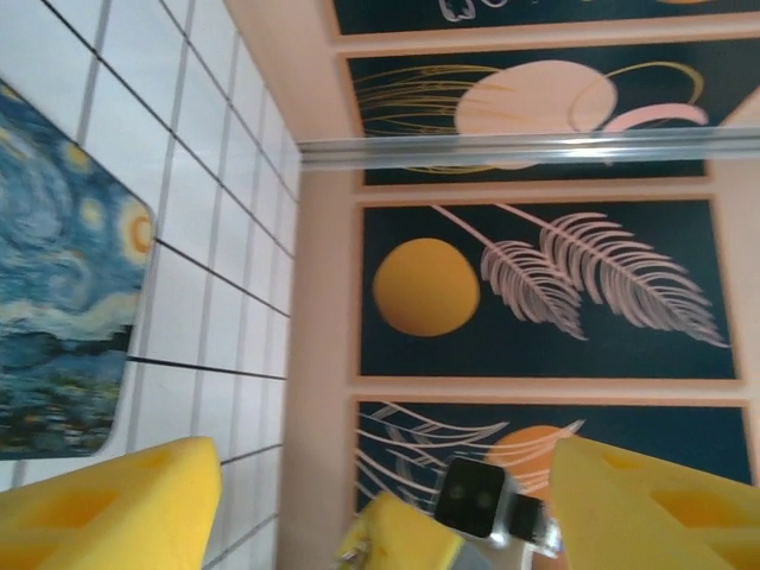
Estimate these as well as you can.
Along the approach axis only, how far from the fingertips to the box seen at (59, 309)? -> About 3.9 inches.
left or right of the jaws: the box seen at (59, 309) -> Left.
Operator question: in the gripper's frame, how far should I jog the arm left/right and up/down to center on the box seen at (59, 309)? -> Left by 5.2 inches and down by 0.8 inches.
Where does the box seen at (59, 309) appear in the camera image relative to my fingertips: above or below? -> Above.
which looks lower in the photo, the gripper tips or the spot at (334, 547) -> The spot at (334, 547).
